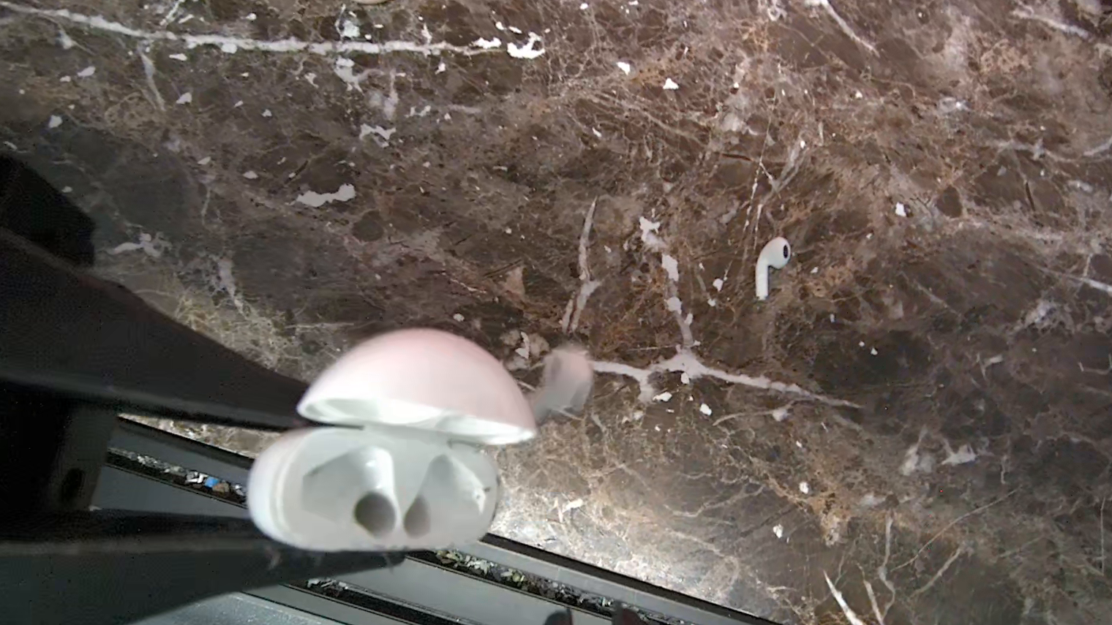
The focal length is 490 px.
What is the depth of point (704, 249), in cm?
27.8
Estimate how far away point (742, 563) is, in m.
0.267
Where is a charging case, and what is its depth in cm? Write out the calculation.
Position in the image: (385, 478)
Endpoints: (299, 404), (497, 502)
Apparent size = √((497 − 299)² + (502 − 404)²) = 221 px
Real size ≈ 4.6 cm
Depth = focal length × real size ÷ apparent size = 490 × 4.6 ÷ 221 = 10.2 cm
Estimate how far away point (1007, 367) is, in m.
0.280
